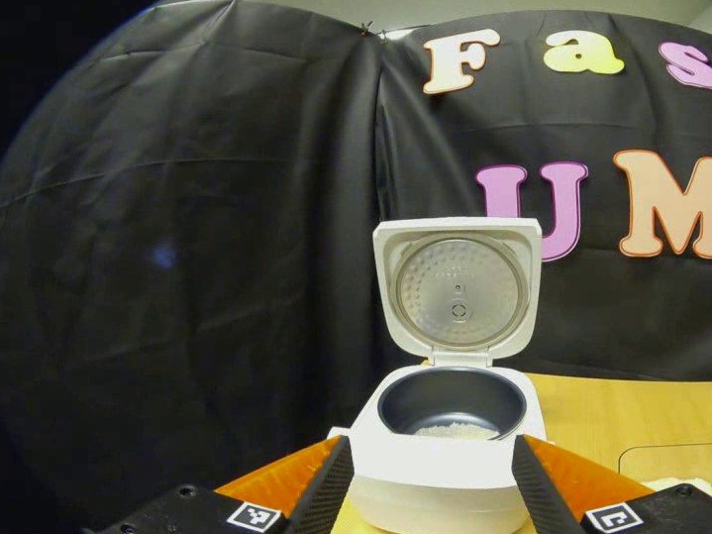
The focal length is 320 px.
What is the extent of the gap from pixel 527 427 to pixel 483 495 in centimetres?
13.7

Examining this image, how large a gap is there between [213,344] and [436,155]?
0.779 meters

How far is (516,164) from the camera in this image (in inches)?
27.05

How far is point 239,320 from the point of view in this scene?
27.05 inches

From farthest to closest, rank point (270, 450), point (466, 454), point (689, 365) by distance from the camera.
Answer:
point (270, 450) > point (689, 365) > point (466, 454)

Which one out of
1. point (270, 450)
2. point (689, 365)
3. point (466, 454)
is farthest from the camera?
point (270, 450)

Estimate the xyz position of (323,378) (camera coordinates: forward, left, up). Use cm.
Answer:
(83.4, 10.4, -34.7)

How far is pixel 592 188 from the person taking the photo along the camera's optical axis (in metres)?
0.561

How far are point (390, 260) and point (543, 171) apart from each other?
0.507 metres

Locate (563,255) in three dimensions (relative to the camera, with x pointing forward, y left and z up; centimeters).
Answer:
(63.1, -48.4, 4.6)

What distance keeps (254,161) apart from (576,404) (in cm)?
92.4

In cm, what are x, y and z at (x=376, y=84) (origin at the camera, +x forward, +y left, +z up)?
(85.0, -1.9, 65.5)

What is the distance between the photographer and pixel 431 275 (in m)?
0.434

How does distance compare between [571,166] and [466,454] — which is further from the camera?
[571,166]

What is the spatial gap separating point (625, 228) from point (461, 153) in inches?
18.81

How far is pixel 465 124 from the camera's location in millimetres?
762

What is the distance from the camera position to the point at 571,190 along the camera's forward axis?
59.7 cm

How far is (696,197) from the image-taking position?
1.220 ft

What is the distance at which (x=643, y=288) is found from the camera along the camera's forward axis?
19.63 inches

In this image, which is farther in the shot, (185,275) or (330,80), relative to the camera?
(330,80)

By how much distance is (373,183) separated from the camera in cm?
88.3

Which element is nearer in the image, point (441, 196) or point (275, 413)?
point (275, 413)

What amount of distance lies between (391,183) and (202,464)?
38.80 inches
